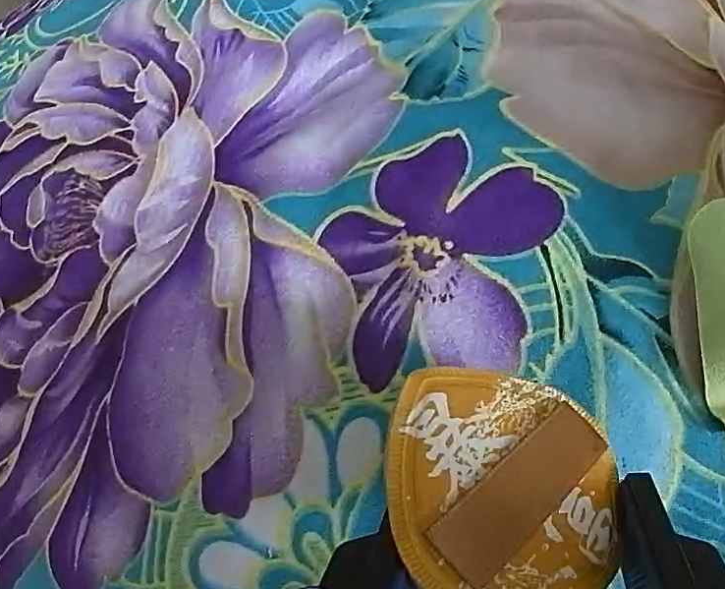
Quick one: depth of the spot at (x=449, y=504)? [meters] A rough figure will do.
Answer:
Somewhere near 0.09 meters.
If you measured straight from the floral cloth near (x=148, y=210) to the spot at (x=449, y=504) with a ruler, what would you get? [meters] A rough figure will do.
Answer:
Just about 0.13 meters.
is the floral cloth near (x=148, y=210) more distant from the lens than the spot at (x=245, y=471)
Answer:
Yes.
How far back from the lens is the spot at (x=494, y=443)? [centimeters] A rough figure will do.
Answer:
That's 10 centimeters.
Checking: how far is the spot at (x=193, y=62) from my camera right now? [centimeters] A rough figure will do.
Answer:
Maybe 20 centimeters.
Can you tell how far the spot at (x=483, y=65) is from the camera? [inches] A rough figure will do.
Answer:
7 inches, roughly.
